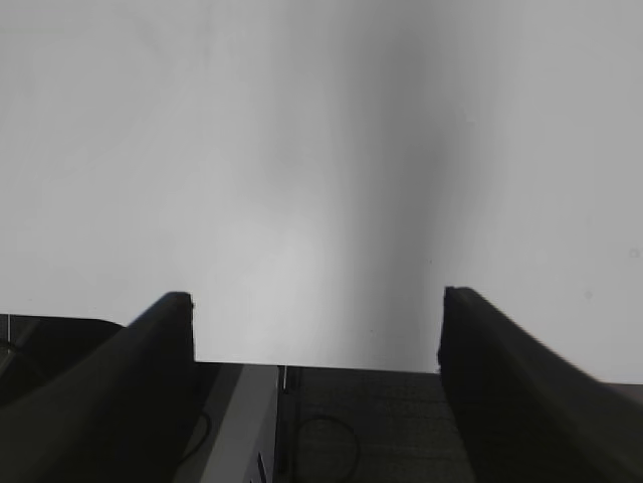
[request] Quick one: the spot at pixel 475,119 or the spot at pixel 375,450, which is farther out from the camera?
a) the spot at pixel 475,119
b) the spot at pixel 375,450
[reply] b
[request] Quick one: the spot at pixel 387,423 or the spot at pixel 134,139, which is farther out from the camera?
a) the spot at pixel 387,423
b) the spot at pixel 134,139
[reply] a
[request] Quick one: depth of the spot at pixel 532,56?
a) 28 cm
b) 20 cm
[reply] a
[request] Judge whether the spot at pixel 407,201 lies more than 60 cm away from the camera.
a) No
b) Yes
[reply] a
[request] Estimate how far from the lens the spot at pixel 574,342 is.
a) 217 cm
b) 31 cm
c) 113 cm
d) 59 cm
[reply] b
